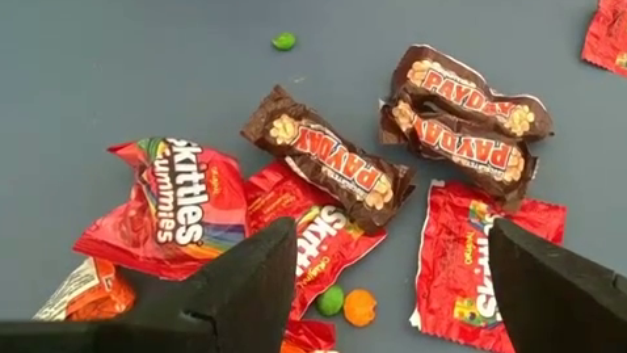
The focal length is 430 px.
How far is point (522, 305) from me, looking through this camera? (in centimetres)
8.5
From the camera's point of view, how much farther is point (262, 38) than point (290, 335)? (in centimetres)
11.1
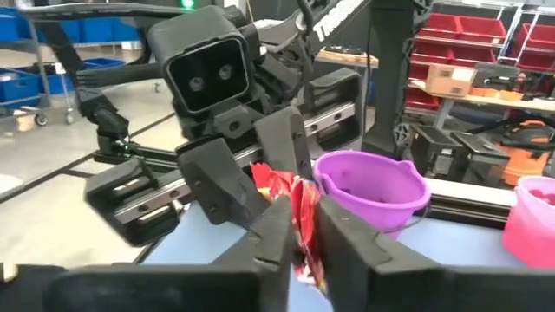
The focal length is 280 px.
How far is point (460, 165) from me, looking through this camera? (in centimetres)
199.2
From the camera's point of view, how much farther is point (78, 147) than point (20, 285)? (in centimetres)
198.3
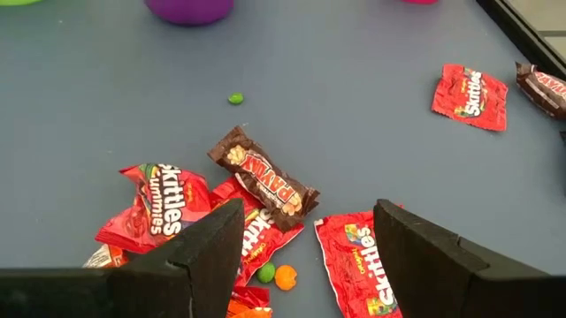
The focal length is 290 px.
How far is point (212, 127) from me, looking through this camera? (in centimetres)
27.5
